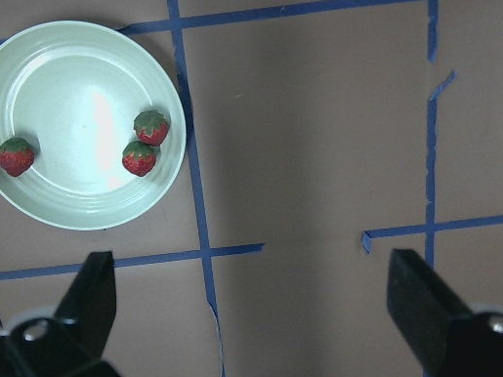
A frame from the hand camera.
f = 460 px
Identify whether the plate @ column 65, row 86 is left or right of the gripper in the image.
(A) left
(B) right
A
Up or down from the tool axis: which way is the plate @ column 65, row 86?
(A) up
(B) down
A
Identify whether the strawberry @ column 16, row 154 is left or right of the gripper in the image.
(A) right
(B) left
B
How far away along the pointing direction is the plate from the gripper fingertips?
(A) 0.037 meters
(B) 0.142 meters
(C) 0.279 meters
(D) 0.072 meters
C
